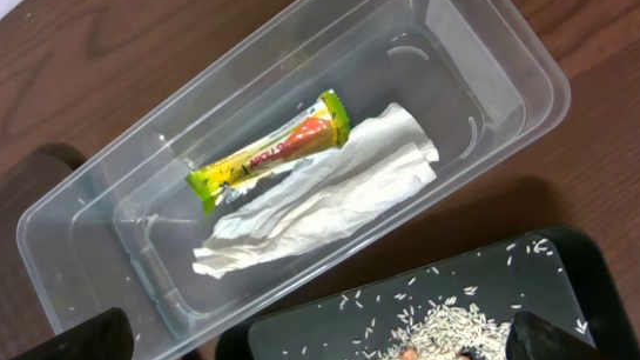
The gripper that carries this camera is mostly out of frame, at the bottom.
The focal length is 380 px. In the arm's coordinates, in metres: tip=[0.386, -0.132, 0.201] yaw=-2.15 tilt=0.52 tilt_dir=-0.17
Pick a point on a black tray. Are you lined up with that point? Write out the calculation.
Black tray: pixel (557, 282)
Where the gripper would land: (375, 260)
Offset right in the picture ≈ 0.128 m
Offset up in the picture ≈ -0.012 m
Picture right, in the arm's axes = (cos(yaw), sin(yaw)) = (cos(-2.15), sin(-2.15)) = (-0.547, -0.837)
Picture up, in the arm's axes = (-sin(yaw), cos(yaw)) = (0.837, -0.547)
Move = offset right × picture right + offset up × picture up = 0.128 × (-0.547, -0.837) + (-0.012) × (0.837, -0.547) = (-0.080, -0.101) m
Goal = tip + move = (0.386, -0.132) + (-0.080, -0.101) = (0.306, -0.233) m
Distance to move = √((-0.080)² + (-0.101)²) = 0.129 m
Lined up (within 0.02 m)? 0.129 ≥ 0.02, so no
